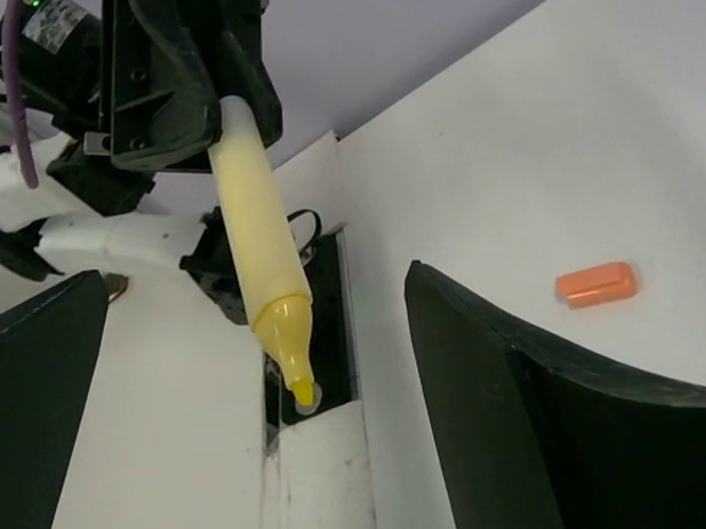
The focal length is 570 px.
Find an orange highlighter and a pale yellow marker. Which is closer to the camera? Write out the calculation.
Orange highlighter: pixel (607, 283), depth ~ 35.6 cm
Pale yellow marker: pixel (270, 273), depth ~ 15.3 cm
Depths: 15.3 < 35.6
Answer: pale yellow marker
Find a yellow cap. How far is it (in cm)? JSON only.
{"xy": [283, 323], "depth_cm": 14.5}
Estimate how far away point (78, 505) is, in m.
0.644
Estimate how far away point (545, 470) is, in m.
0.072
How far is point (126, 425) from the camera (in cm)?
67.5
